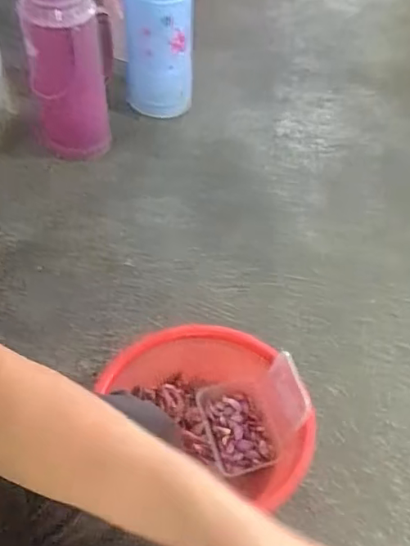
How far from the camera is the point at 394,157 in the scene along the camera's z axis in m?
1.392

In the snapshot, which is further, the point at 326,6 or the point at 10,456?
the point at 326,6

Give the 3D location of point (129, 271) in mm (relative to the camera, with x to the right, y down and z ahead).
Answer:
(-153, 12, 1112)

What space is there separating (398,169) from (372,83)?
16.33 inches

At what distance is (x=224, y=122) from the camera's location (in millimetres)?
1483

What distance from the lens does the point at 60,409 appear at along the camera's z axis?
33.4 centimetres

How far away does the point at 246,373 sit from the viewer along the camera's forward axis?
867 millimetres

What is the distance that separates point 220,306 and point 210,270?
0.100 meters

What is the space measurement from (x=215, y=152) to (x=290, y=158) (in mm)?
192

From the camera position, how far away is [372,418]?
2.943 ft

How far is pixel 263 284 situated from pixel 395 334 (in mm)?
291

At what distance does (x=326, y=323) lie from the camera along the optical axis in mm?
1038

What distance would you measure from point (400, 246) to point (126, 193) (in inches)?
25.33

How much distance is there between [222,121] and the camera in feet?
4.881

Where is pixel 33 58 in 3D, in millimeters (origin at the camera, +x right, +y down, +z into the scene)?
(-355, -423, 1235)

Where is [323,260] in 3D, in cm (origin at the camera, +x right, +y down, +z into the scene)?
(26.5, -1.4, 117.1)

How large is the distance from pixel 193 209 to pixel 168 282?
9.38 inches

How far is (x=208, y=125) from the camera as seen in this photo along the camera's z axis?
1.479 metres

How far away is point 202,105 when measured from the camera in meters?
1.552
